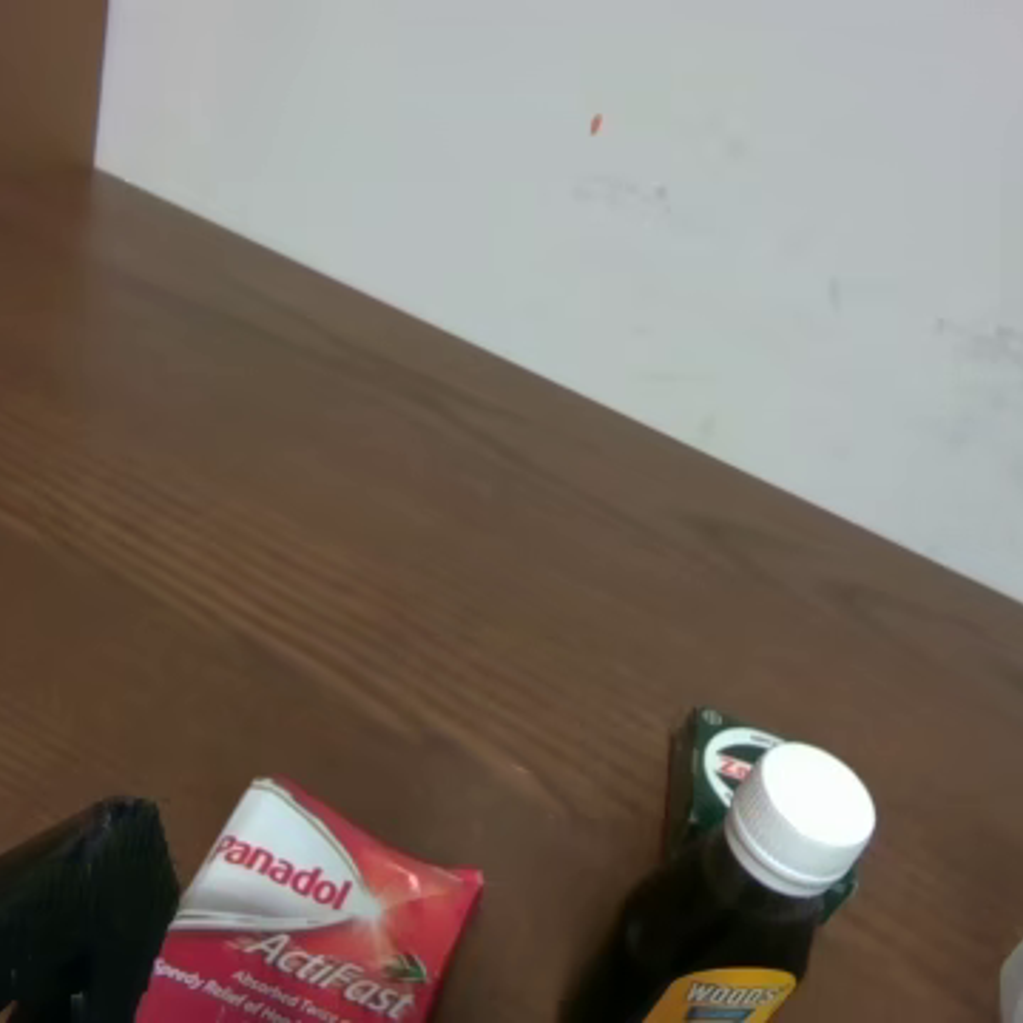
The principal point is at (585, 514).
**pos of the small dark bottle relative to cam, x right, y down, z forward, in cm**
2.7, 10.6, 21.7

